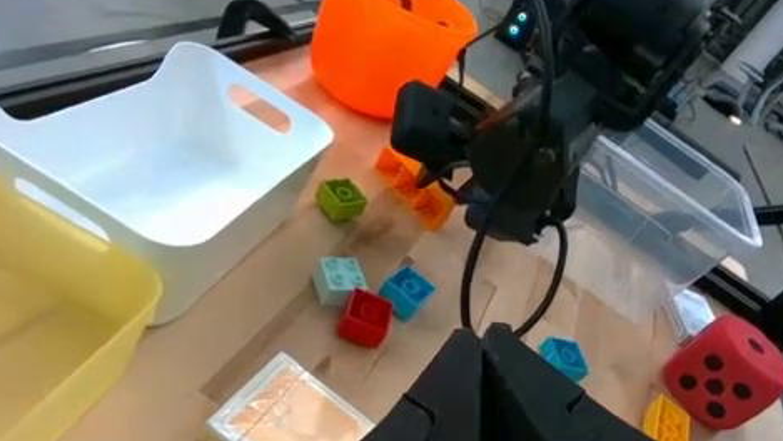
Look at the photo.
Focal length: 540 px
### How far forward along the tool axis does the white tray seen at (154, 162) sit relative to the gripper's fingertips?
I'd say 31.6 cm.

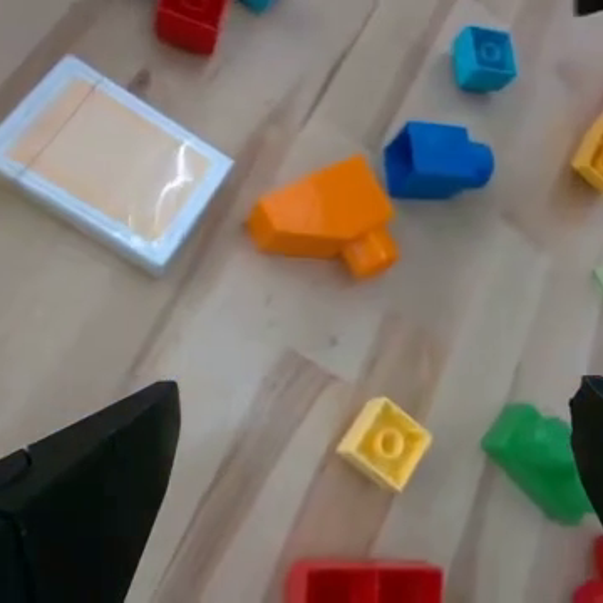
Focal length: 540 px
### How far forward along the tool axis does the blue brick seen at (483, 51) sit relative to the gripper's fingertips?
I'd say 27.5 cm.

